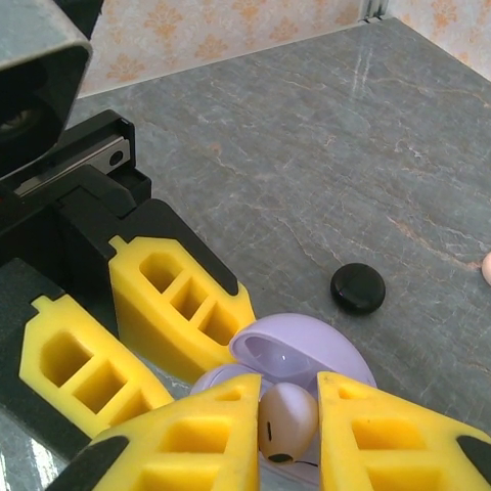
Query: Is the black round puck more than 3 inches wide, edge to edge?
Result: Nope.
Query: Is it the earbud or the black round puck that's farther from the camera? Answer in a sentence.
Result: Of the pair the earbud and the black round puck, the one farther out is the black round puck.
